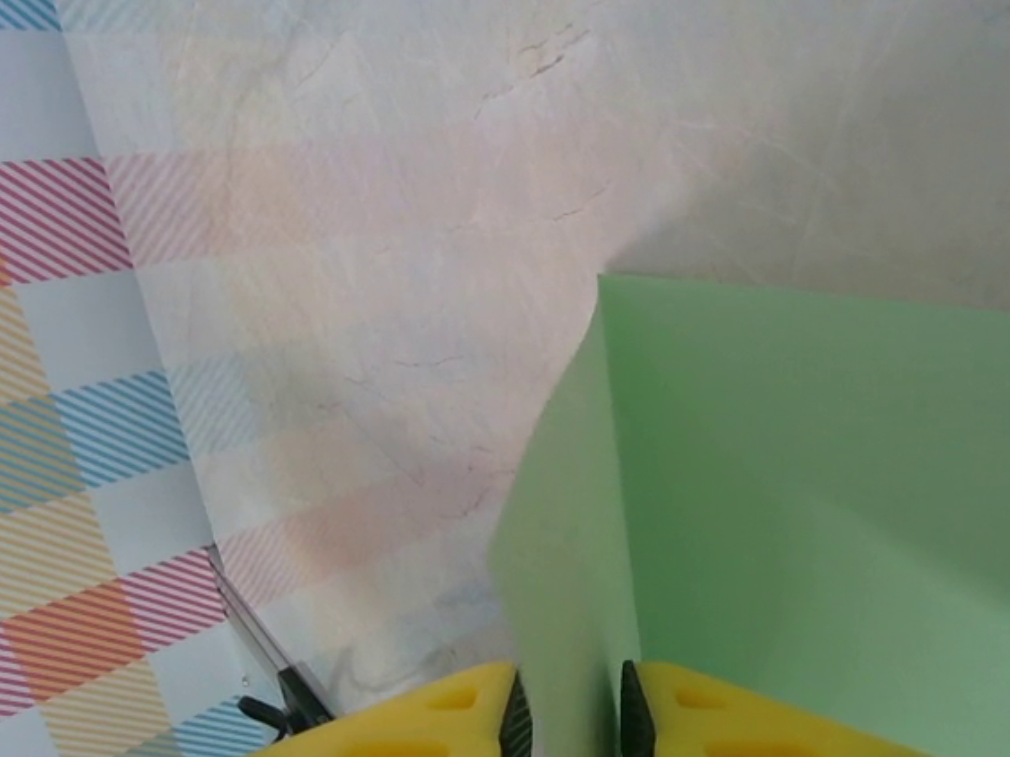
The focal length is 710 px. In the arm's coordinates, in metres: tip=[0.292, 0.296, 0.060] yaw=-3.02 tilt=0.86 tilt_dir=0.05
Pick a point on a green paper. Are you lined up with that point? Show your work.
Green paper: at (885, 513)
Spot straight below the gripper: (794, 554)
Gap right in the image: about 0.014 m
Gap up in the image: about 0.014 m
Image right, in the arm's axes = (cos(yaw), sin(yaw)) = (cos(-3.02), sin(-3.02)) = (-0.993, -0.121)
Image up, in the arm's axes = (-sin(yaw), cos(yaw)) = (0.121, -0.993)
Move = gap right * image right + gap up * image up = 0.014 * (-0.993, -0.121) + 0.014 * (0.121, -0.993) = (-0.012, -0.016) m
New position = tip + move = (0.292, 0.296) + (-0.012, -0.016) = (0.280, 0.280) m
Length of the move = sqrt((-0.012)^2 + (-0.016)^2) = 0.02000 m
Lined up (within 0.02 m)? 0.02000 >= 0.02, so no
